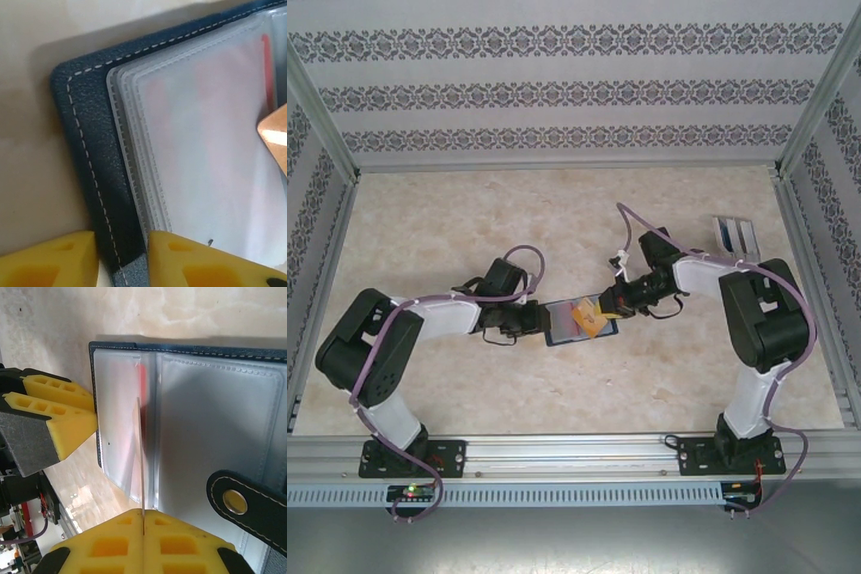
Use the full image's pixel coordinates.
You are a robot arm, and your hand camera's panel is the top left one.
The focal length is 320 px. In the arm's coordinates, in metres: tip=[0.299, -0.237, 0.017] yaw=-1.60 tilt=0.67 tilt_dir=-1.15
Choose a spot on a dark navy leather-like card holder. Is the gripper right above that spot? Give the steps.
Dark navy leather-like card holder: pixel (88, 142)
Going straight down, the gripper lands at: (121, 244)
Gap right in the image ≈ -0.011 m
Gap up in the image ≈ 0.033 m
Image right, in the arm's axes = (cos(yaw), sin(yaw)) = (cos(-1.60), sin(-1.60)) = (-0.029, -1.000)
Image up, in the arm's axes = (-sin(yaw), cos(yaw)) = (1.000, -0.029)
Move = gap right × image right + gap up × image up = -0.011 × (-0.029, -1.000) + 0.033 × (1.000, -0.029) = (0.033, 0.010) m
Target = tip + move = (0.299, -0.237) + (0.033, 0.010) = (0.332, -0.227) m
Length of the move = √(0.033² + 0.010²) = 0.034 m
Lined up (within 0.02 m)? 0.034 ≥ 0.02, so no
